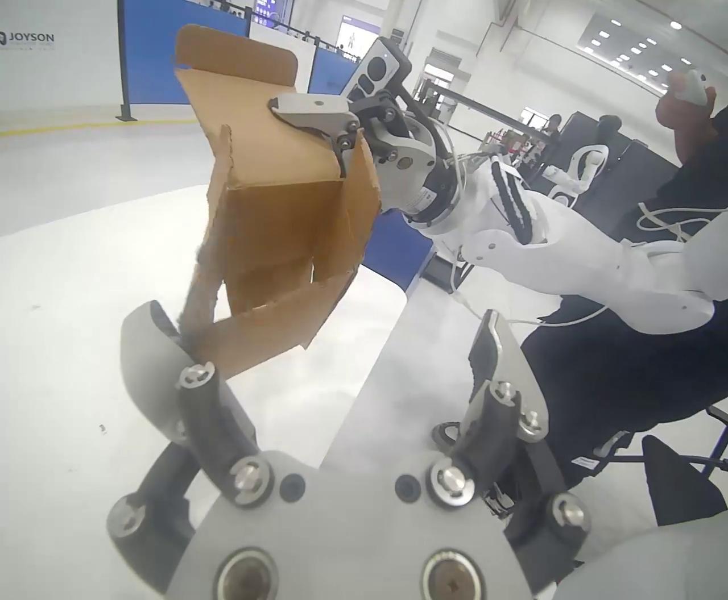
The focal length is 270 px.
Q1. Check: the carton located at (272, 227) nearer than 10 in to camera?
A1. Yep

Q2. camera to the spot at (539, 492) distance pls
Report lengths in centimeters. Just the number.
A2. 6.6

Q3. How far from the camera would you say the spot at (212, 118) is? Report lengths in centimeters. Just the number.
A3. 12.6

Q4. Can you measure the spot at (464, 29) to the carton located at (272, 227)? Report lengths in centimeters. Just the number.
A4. 755.7

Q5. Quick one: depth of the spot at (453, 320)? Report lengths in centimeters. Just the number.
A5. 177.5

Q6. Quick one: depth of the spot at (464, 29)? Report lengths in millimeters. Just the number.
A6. 5005

